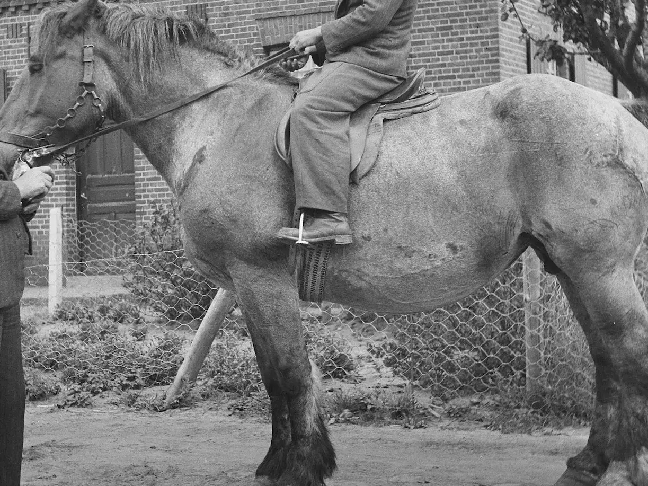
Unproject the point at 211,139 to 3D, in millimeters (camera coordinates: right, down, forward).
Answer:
(-571, -528, 5205)

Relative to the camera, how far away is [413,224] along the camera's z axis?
196 inches

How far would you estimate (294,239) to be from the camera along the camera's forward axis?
15.8ft

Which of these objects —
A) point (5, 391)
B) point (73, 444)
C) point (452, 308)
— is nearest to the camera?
point (5, 391)

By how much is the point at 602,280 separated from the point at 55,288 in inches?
281

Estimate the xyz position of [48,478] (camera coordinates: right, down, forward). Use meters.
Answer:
(-1.54, 1.32, 5.70)

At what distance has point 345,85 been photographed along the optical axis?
4897 millimetres

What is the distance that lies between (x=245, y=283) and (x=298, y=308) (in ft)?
0.93

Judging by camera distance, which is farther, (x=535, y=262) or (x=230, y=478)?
(x=535, y=262)

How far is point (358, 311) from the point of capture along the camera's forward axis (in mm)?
9312

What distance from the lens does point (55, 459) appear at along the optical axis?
20.3 ft

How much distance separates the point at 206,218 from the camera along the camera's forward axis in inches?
198

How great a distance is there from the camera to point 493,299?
303 inches

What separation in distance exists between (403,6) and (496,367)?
3.29 metres

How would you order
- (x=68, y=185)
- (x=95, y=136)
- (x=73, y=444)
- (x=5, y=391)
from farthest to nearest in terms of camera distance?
(x=68, y=185), (x=73, y=444), (x=95, y=136), (x=5, y=391)

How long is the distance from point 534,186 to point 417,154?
1.85ft

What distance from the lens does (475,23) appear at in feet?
43.4

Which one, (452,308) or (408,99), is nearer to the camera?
(408,99)

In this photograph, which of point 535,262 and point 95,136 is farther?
point 535,262

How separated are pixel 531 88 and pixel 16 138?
2.52 metres

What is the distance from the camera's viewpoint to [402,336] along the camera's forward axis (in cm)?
788

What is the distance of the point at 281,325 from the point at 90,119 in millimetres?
1432

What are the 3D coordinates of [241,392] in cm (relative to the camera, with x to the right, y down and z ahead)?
(-64, 116, 799)
